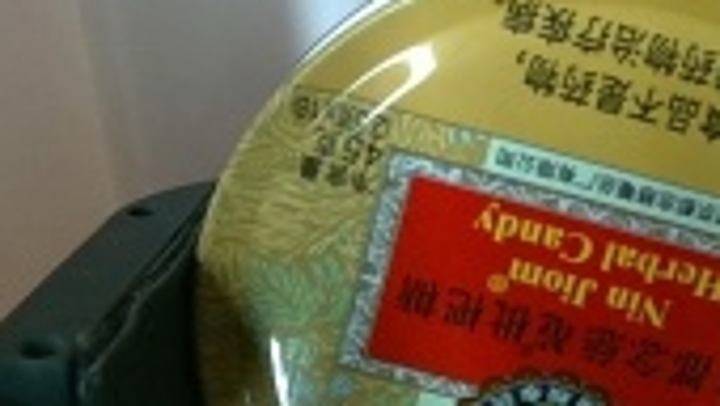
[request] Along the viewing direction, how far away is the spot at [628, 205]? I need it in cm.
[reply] 6.6
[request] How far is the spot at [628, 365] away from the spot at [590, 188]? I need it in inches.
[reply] 0.6
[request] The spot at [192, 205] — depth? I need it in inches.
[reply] 3.5
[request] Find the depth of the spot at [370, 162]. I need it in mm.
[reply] 70
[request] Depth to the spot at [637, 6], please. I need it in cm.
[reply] 6.3
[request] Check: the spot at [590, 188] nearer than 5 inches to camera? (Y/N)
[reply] Y
